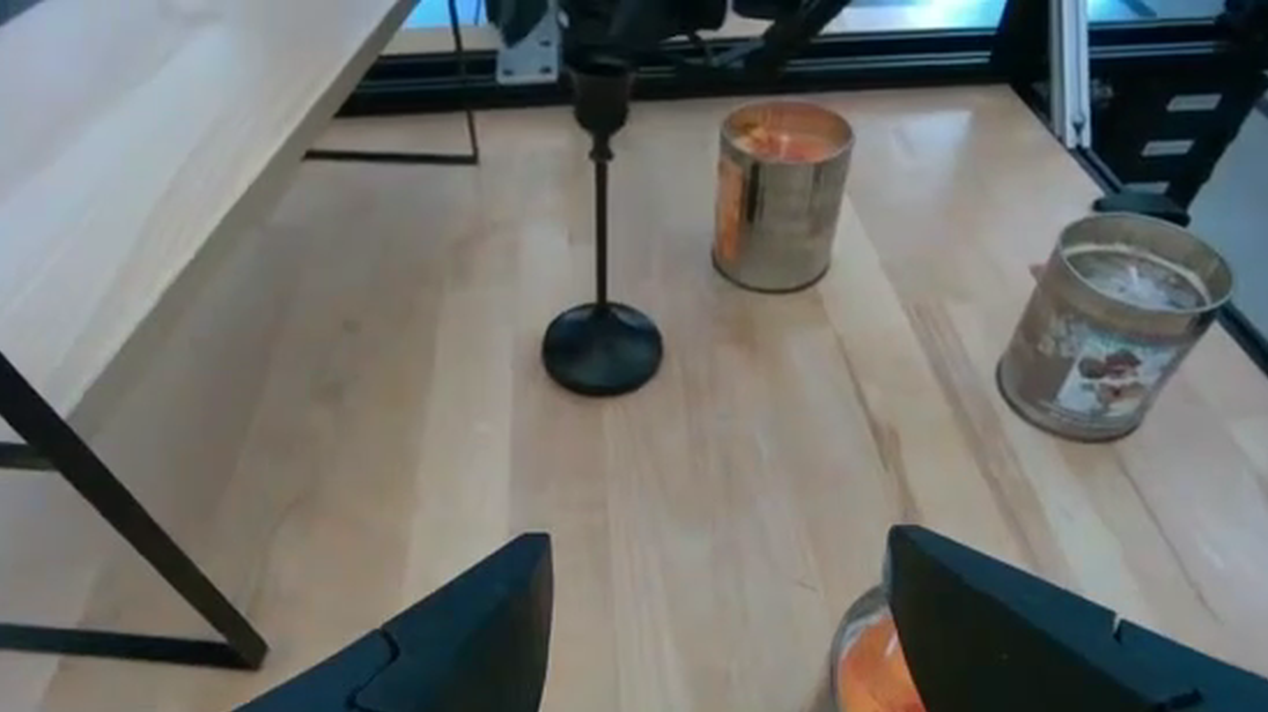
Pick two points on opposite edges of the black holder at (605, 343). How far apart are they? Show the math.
Physical span ≈ 16.8 cm
Opposite edges: (602, 61), (602, 396)
Span in the image = 396 - 61 = 335 px
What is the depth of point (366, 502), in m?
0.365
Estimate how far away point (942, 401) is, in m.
0.405
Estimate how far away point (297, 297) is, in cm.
46.9
